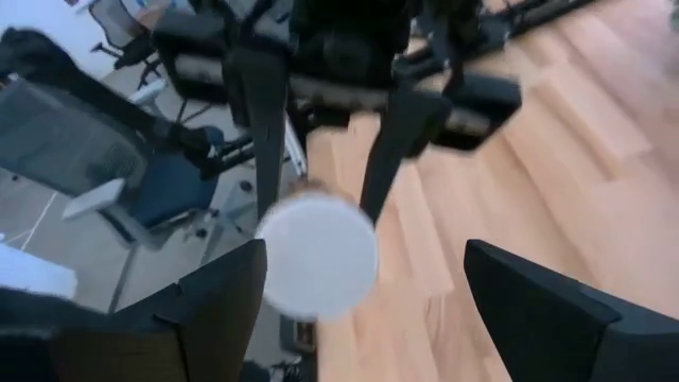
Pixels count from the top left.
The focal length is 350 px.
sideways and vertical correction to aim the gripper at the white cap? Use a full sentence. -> Depth aside, aligning with the white cap needs a move of 1.7 cm to the left and 0.1 cm up.
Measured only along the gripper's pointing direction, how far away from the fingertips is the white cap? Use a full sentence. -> Along where the gripper points, the separation between its tips and the white cap is 1.2 cm.
